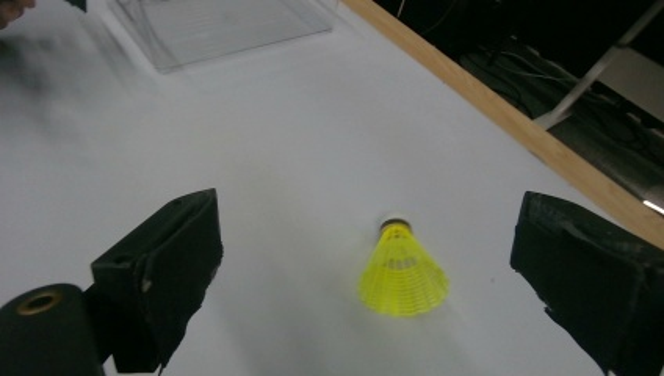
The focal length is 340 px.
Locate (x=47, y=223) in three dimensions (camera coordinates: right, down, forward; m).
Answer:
(-0.211, 0.027, 0.251)

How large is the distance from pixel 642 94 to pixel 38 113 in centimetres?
181.6

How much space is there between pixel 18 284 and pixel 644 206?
24.44 inches

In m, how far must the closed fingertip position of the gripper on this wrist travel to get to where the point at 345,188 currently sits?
0.211

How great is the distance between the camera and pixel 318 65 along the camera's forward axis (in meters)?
0.430

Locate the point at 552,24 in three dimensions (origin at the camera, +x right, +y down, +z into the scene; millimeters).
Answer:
(1071, -793, 1640)

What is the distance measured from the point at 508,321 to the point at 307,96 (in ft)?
0.973

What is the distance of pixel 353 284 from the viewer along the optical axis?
0.879ft

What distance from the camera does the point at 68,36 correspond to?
37.6 cm

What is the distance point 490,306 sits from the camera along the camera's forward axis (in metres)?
0.278

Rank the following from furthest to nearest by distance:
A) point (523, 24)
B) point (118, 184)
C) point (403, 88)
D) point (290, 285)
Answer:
point (523, 24)
point (403, 88)
point (118, 184)
point (290, 285)

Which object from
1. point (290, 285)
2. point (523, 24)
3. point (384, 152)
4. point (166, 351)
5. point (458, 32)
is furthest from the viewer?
point (523, 24)

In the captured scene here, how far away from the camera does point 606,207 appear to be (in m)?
0.393

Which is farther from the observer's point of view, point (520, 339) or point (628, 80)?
point (628, 80)

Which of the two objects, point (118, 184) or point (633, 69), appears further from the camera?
point (633, 69)

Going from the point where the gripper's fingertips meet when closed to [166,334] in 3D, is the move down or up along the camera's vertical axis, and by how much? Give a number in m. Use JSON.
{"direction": "down", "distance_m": 0.022}

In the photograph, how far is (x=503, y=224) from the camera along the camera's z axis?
0.331m

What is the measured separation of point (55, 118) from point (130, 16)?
0.589 feet

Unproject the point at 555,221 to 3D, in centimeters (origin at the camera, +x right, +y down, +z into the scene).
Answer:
(5.0, 0.8, 7.5)

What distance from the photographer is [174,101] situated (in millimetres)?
347

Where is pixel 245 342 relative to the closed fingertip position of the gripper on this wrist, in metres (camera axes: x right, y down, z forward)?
(-0.067, 0.098, 0.118)

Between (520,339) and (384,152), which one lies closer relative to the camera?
(520,339)

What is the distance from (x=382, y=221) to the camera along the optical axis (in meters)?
0.309

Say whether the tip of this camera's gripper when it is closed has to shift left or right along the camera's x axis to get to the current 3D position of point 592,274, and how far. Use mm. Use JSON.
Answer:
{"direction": "right", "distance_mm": 43}

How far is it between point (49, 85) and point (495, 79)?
1768mm

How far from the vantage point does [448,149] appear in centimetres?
38.1

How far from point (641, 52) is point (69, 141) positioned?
174.5 centimetres
